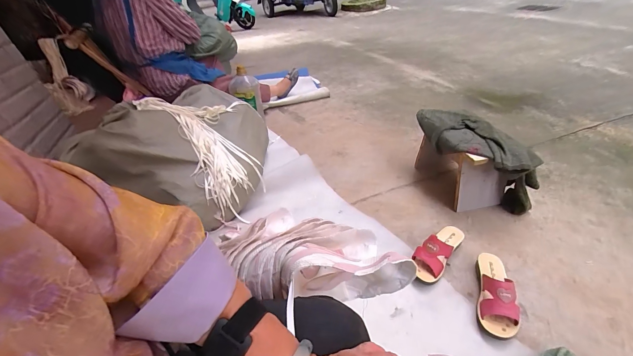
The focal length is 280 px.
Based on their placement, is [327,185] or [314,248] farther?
[327,185]

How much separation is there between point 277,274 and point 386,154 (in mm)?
953

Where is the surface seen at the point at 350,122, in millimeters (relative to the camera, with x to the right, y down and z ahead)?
(195, -314, 1597)

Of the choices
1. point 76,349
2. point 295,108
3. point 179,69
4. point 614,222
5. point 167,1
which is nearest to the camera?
point 76,349

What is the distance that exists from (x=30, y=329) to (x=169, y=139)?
85.0cm

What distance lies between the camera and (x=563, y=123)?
4.501 ft

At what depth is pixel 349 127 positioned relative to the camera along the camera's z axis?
5.179ft

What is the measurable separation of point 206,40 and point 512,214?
5.438ft

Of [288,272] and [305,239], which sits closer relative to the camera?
[288,272]

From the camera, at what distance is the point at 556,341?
627 millimetres

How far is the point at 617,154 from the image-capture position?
1.169 m

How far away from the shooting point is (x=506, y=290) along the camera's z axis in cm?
64.8

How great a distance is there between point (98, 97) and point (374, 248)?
2.502m

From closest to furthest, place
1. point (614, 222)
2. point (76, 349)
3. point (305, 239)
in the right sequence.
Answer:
point (76, 349), point (305, 239), point (614, 222)

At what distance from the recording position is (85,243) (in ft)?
0.705

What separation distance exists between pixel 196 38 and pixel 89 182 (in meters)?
1.312

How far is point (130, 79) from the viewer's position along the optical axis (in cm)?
123.5

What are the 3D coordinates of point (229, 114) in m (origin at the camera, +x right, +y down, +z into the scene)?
(-0.348, -0.253, 1.122)

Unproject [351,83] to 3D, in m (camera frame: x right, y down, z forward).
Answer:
(0.253, -0.691, 2.052)

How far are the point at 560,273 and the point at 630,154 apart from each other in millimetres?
821

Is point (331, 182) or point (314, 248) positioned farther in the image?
point (331, 182)

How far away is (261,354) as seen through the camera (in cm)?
24.0

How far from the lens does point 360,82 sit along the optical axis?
7.201 ft
